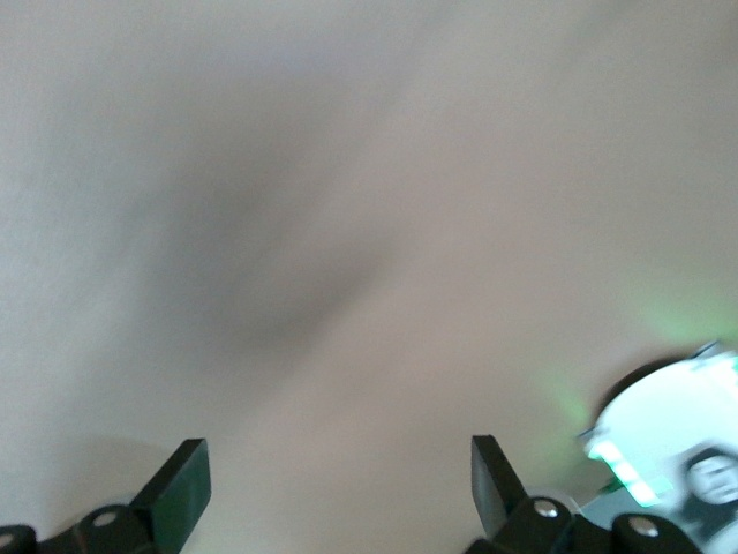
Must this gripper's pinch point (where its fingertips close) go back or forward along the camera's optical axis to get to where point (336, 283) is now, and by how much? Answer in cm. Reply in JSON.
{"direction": "forward", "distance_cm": 16.1}

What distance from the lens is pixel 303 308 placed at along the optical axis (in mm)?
332

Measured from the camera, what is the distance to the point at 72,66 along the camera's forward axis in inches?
8.49

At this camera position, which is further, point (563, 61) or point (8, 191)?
point (563, 61)

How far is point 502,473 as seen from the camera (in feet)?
0.401

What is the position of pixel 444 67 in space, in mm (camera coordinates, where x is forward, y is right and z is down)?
(253, 41, -120)

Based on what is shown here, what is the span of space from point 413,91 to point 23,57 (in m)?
0.195

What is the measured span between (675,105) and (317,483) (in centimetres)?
45.6

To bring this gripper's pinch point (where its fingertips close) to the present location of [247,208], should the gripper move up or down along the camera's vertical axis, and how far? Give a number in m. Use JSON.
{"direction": "up", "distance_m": 0.104}

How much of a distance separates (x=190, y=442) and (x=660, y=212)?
374mm

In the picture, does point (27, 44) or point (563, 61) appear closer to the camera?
point (27, 44)

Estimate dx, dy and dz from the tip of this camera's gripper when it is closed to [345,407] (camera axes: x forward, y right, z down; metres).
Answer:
(0.244, -0.013, 0.058)

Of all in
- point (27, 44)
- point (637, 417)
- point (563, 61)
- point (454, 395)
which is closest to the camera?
point (27, 44)

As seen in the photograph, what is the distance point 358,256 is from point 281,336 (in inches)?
3.47

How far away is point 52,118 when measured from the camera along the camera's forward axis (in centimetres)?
22.6

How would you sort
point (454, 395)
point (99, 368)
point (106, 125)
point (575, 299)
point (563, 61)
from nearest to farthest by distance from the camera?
point (106, 125) < point (563, 61) < point (99, 368) < point (575, 299) < point (454, 395)

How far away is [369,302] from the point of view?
342 millimetres

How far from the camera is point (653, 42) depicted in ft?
0.891

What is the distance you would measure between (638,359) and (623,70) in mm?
312

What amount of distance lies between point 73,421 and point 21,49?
26.8 centimetres

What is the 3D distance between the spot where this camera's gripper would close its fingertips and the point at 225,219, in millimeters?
170

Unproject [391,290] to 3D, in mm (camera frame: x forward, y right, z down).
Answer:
(340, 15, 9)

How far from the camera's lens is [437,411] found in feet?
1.452

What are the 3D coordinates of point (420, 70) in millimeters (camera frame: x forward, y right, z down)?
(251, 27, -118)

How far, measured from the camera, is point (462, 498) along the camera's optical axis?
1.822 ft

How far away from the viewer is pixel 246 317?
326 millimetres
